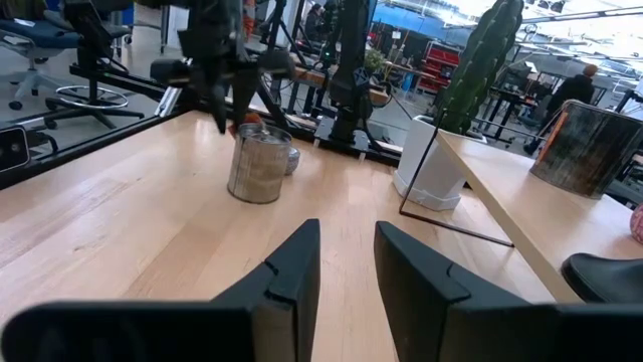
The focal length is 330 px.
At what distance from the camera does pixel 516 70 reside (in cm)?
387.5

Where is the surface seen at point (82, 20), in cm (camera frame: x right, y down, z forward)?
(-50.4, -33.9, 68.5)

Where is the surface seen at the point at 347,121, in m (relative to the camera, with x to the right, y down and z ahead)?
(0.059, -0.133, 0.735)

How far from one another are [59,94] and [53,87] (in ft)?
0.79

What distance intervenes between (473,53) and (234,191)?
0.43 m

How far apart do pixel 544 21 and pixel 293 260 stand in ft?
15.87

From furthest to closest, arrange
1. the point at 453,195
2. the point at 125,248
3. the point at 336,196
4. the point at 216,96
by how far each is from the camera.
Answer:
the point at 453,195, the point at 336,196, the point at 216,96, the point at 125,248

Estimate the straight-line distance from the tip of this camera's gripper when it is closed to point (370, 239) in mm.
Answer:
341

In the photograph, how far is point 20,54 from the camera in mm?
2432

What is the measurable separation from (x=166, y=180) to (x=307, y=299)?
0.42 meters

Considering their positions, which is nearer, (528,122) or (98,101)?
(98,101)

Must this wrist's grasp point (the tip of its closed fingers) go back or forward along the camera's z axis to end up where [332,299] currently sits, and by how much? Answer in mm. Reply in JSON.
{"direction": "forward", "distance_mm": 210}

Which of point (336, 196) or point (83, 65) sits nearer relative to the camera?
point (336, 196)

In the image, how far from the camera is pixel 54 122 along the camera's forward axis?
85.09 inches

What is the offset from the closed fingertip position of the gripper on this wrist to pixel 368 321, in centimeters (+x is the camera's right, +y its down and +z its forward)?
(3.4, 11.4, 19.7)

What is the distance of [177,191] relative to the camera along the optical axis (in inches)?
16.49

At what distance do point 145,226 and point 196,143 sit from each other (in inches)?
10.29

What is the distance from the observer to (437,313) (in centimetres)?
6.3

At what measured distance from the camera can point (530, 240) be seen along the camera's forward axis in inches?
8.77

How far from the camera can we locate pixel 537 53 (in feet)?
12.44

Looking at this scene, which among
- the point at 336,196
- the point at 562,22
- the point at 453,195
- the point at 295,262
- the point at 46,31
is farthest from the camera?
the point at 562,22

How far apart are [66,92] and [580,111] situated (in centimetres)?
309.0

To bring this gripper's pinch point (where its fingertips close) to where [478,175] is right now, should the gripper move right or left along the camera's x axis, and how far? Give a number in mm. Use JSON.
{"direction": "right", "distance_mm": 147}

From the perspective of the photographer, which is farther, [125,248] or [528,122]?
[528,122]

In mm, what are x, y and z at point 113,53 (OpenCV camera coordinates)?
(-483, -295, 752)

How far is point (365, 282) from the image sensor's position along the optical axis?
357mm

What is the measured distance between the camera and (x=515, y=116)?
397.1 cm
